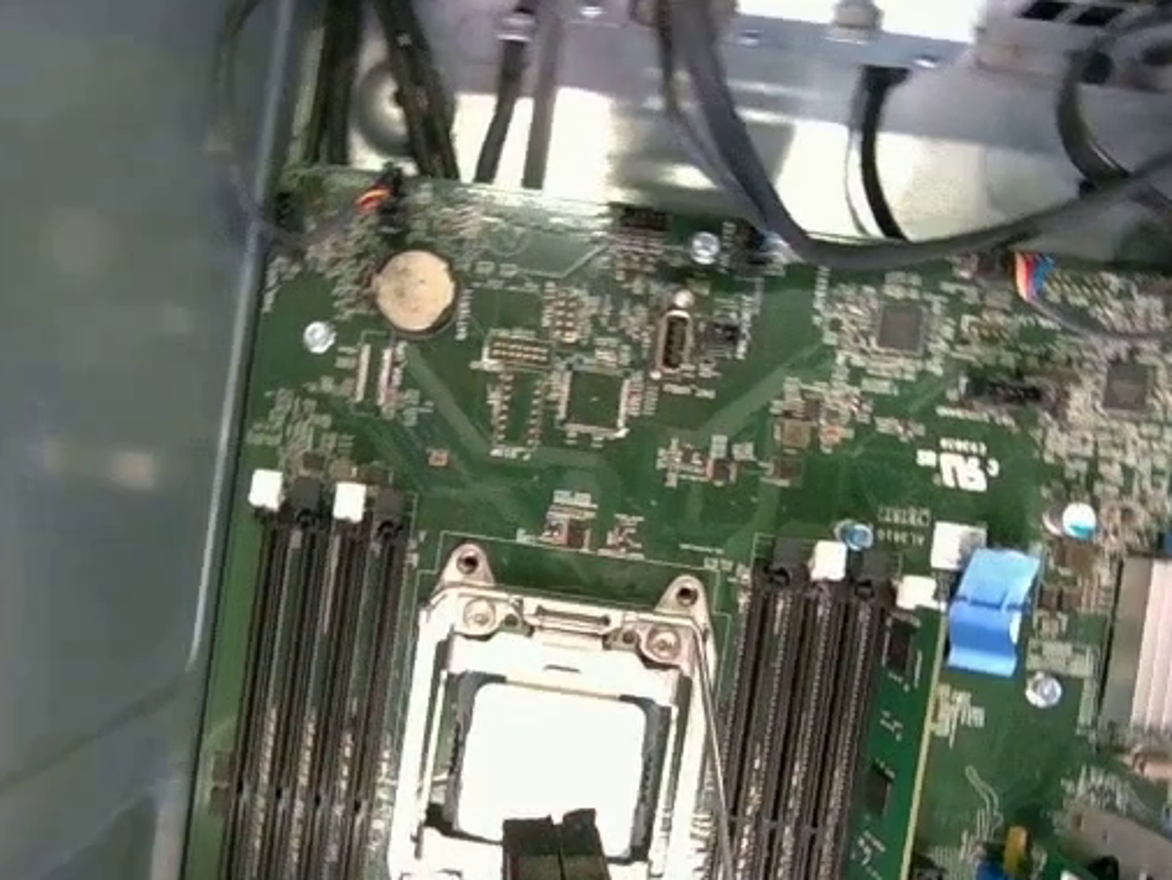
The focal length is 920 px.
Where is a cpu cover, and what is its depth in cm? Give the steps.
Location: (563, 626)
Edges: (401, 741), (716, 728)
Span in the image = √((716 − 401)² + (741 − 728)²) = 315 px
Real span ≈ 7.9 cm
Distance from the camera = focal length × real span ÷ span in the image = 920 × 7.9 ÷ 315 = 23.1 cm
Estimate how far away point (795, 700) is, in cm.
22.8
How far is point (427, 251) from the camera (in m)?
0.235
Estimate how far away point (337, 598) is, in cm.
23.3
